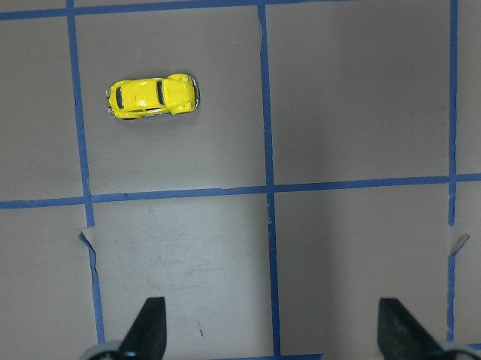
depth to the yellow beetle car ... 16.5 inches.
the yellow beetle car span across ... 1.7 inches.
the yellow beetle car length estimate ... 4.5 inches.
